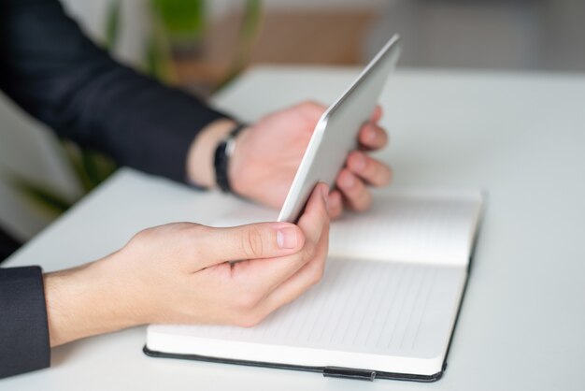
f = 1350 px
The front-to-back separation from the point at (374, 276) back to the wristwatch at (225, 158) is 20 centimetres.
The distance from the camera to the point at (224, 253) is 96 centimetres.
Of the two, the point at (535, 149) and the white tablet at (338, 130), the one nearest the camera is the white tablet at (338, 130).
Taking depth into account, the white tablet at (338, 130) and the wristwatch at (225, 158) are 25 centimetres apart.
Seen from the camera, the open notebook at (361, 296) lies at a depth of 103 centimetres.
